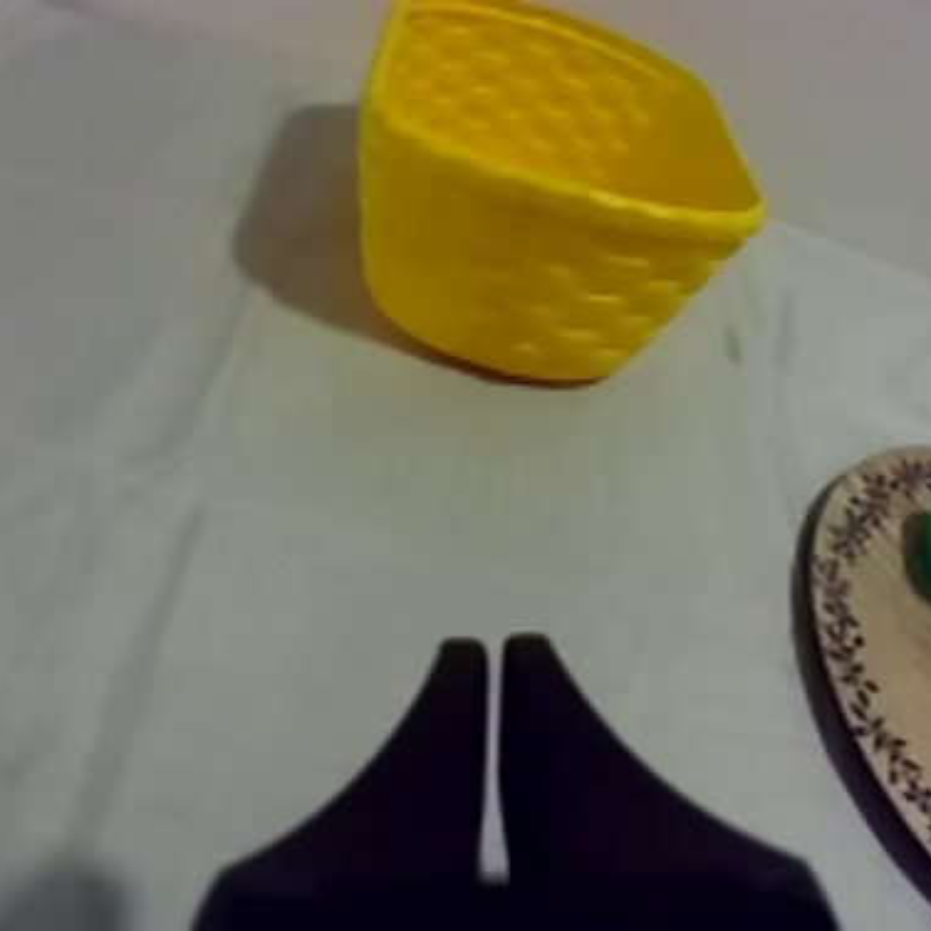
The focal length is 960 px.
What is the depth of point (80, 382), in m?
0.38
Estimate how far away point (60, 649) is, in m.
0.29
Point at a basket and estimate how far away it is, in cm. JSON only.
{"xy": [548, 194], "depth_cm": 36.9}
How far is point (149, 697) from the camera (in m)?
0.29
